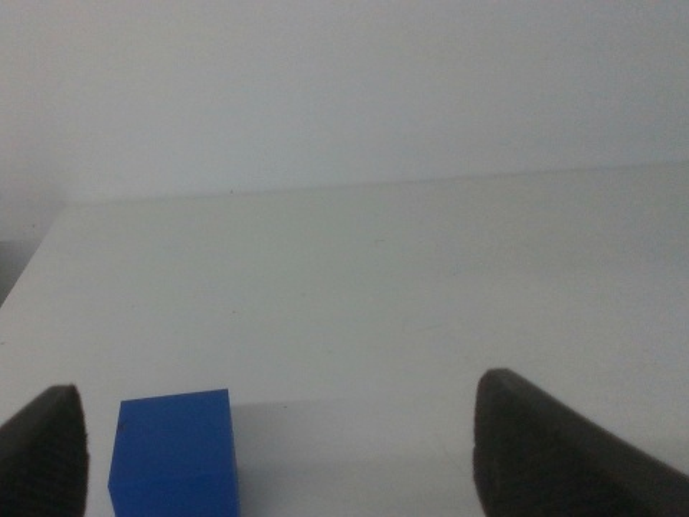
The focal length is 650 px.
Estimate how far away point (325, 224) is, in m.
0.589
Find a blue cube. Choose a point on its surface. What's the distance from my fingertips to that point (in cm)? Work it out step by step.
Where the fingertips would meet: pixel (285, 428), depth ≈ 11.9 cm
Blue cube: pixel (172, 478), depth ≈ 26.8 cm
Ahead = object depth − fingertip depth = 26.8 − 11.9 = 14.9 cm
Right of the fingertips ≈ -4.1 cm
Down from the fingertips ≈ 5.9 cm
Distance = √(ahead² + right² + down²) = √(14.9² + (-4.1)² + 5.9²) = 16.5 cm
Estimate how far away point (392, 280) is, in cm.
49.0
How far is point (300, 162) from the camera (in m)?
0.642
